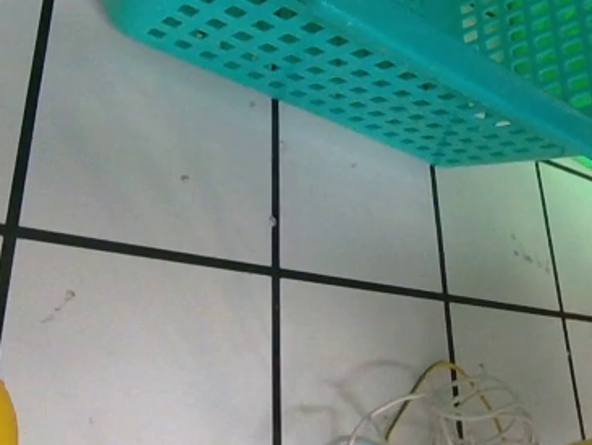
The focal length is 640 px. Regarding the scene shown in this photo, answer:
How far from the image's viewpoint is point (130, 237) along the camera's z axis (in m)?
0.225

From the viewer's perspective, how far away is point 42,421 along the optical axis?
0.194 m

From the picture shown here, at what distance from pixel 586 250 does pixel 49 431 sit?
13.24 inches

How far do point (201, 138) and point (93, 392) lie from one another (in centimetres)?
10.2

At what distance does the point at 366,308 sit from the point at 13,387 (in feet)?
0.472

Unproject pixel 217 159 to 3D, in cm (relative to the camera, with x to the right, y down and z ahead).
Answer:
(-3.1, -2.5, 25.5)

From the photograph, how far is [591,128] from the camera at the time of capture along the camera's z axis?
22.6 cm

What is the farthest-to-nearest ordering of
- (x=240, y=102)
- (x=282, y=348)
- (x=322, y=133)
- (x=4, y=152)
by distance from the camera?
1. (x=322, y=133)
2. (x=240, y=102)
3. (x=282, y=348)
4. (x=4, y=152)

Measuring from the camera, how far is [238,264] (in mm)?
248

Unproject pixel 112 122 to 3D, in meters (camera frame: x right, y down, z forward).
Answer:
(-0.066, -0.037, 0.232)

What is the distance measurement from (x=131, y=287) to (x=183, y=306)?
20 mm

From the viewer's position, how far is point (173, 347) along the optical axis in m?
0.224

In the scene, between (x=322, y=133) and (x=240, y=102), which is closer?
(x=240, y=102)

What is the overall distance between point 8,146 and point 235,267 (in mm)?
90

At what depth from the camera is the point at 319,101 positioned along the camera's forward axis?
0.268m

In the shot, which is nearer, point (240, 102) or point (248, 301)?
point (248, 301)

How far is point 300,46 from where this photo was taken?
8.49 inches

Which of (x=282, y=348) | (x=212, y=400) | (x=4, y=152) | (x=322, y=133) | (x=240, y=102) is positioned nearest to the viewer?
(x=4, y=152)

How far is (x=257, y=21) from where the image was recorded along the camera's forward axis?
8.03 inches

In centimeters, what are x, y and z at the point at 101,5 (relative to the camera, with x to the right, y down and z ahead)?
(-7.5, -8.3, 24.2)

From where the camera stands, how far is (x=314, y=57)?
0.222 m

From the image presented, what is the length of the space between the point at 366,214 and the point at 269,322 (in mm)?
76
